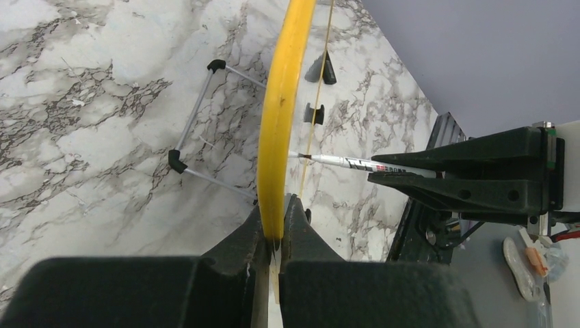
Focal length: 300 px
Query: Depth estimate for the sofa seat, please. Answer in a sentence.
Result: I can't tell, because I don't see any sofa seat.
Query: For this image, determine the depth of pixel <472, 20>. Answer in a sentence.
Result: The camera sees pixel <472, 20> at a depth of 634 millimetres.
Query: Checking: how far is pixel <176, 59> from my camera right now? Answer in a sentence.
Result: Looking through the camera, pixel <176, 59> is about 333 millimetres away.
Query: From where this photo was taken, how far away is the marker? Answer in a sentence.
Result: From the lens, the marker is about 262 millimetres away.
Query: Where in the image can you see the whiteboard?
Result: I can't tell, because I don't see any whiteboard.
